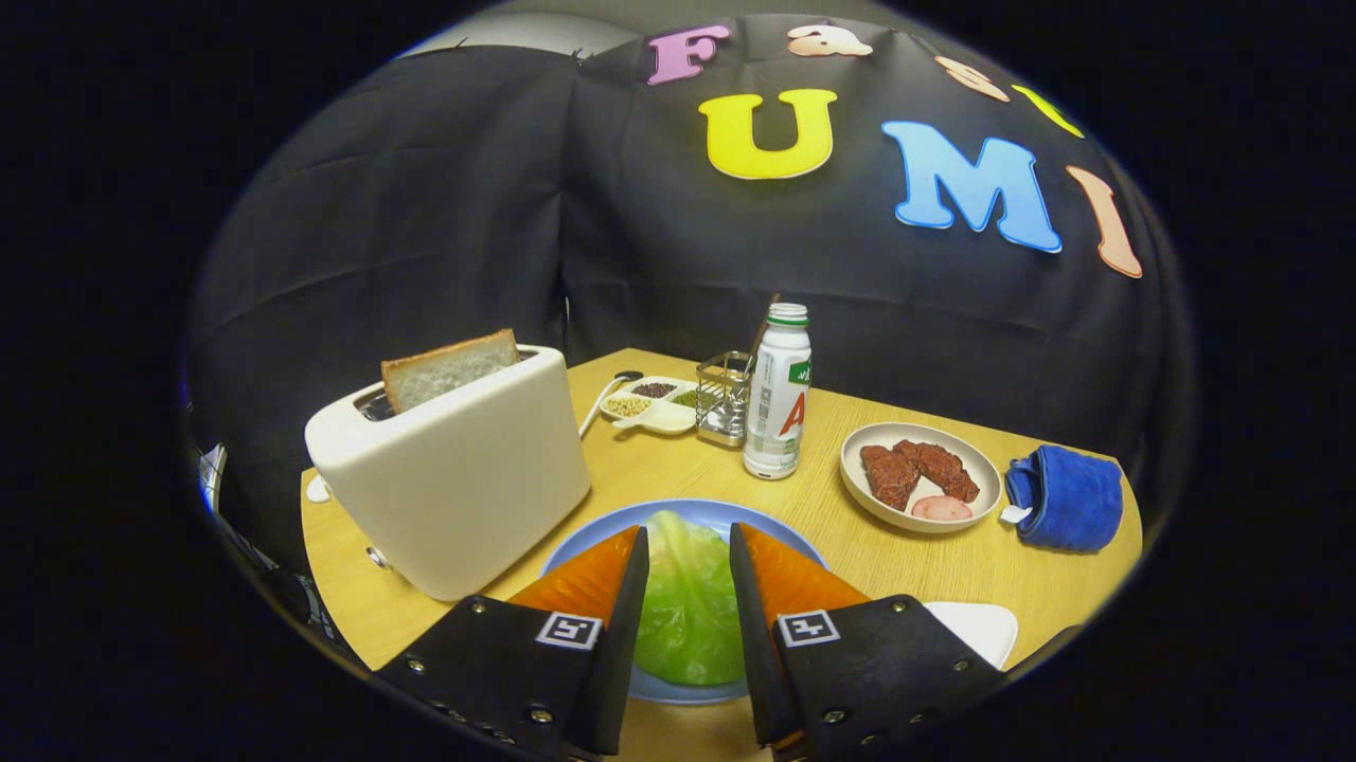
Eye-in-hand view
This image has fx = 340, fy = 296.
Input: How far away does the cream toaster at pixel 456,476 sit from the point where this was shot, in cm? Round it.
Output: 17 centimeters.
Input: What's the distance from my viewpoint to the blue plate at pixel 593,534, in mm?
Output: 243 millimeters.
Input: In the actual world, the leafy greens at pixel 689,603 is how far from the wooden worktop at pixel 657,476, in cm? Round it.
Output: 20 centimeters.
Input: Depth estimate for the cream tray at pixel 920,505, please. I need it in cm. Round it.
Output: 27 centimeters.
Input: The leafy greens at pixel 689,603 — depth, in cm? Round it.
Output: 17 centimeters.
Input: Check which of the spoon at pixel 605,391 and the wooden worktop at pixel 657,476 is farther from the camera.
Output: The spoon.
